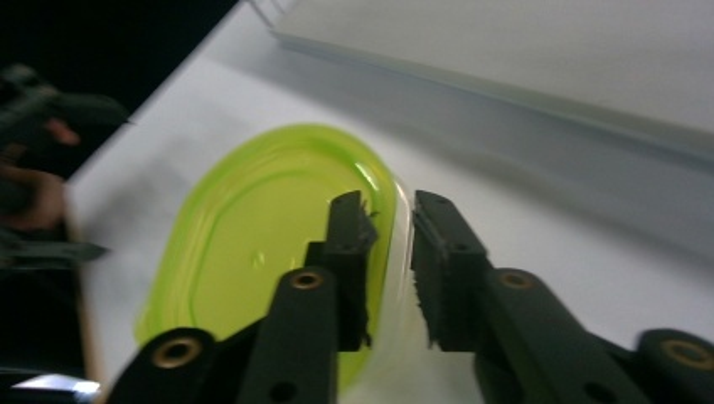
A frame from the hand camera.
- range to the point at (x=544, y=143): 0.16 m
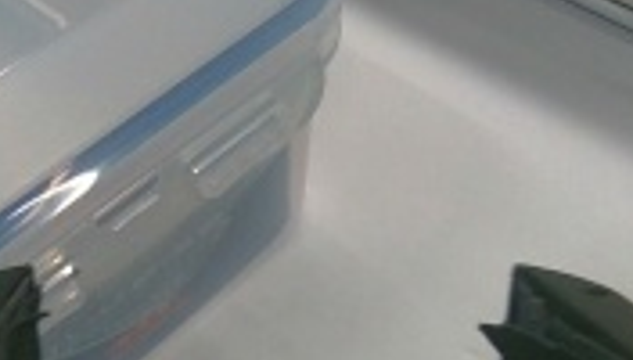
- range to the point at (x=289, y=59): 0.13 m
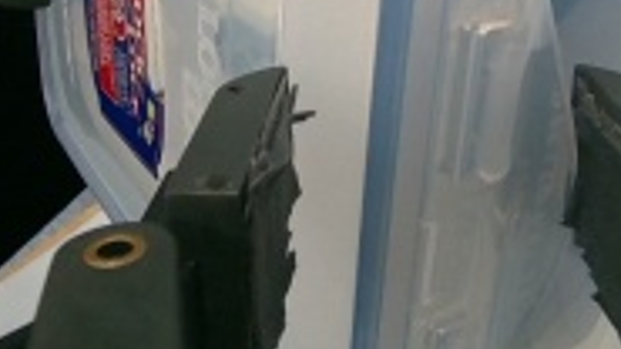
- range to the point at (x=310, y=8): 0.11 m
